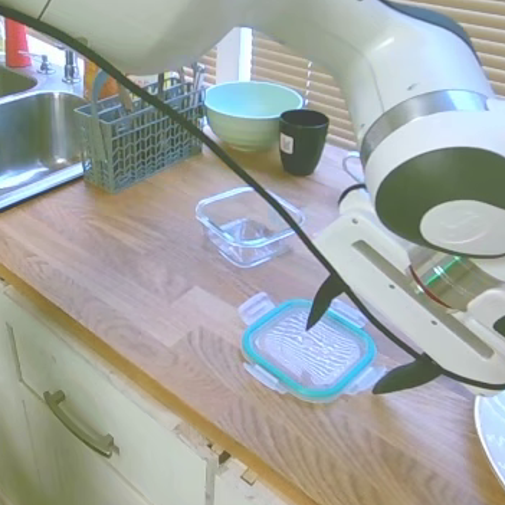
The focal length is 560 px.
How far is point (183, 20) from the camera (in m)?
0.240
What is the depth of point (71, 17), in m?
0.235
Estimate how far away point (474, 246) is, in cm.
34.3
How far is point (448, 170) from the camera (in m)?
0.313
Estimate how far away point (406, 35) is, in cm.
38.0
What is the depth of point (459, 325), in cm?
45.6
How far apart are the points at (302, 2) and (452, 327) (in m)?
0.293
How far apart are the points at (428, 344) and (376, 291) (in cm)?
6.1
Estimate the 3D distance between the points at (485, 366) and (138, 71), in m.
0.379
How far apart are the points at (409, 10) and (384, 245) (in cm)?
18.7
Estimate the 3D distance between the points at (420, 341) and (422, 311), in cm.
3.2
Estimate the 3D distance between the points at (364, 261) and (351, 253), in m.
0.012
